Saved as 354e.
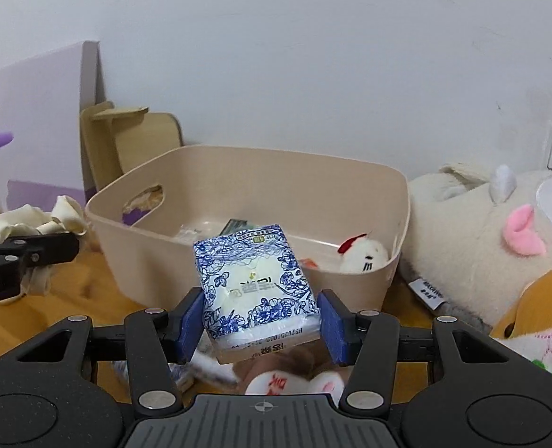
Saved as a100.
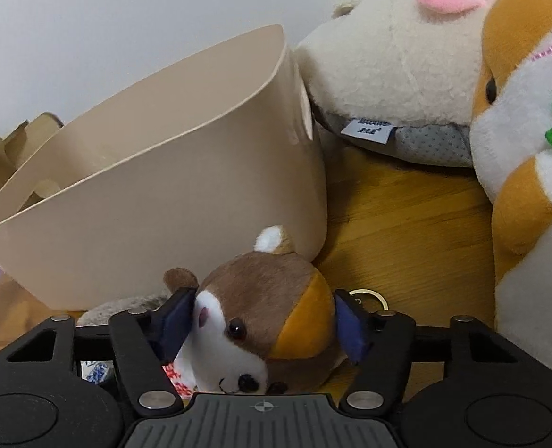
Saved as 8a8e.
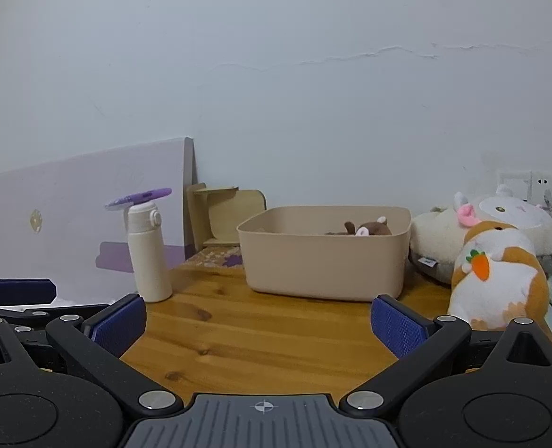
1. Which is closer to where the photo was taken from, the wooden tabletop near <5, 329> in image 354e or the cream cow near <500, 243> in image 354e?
cream cow
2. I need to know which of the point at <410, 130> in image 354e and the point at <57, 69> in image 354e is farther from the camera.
point at <57, 69> in image 354e
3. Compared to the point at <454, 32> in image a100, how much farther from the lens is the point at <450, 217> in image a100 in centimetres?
5.7
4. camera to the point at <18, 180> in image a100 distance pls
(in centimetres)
29.7
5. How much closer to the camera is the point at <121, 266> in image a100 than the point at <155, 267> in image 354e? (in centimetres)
8.6
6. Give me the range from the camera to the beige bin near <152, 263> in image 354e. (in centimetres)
28.8
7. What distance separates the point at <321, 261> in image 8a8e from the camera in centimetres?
55.0
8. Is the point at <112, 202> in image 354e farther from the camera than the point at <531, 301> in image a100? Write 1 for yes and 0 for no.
1
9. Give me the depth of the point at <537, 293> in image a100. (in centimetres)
8.5
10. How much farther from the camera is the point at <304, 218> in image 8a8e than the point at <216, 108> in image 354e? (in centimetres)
19.4
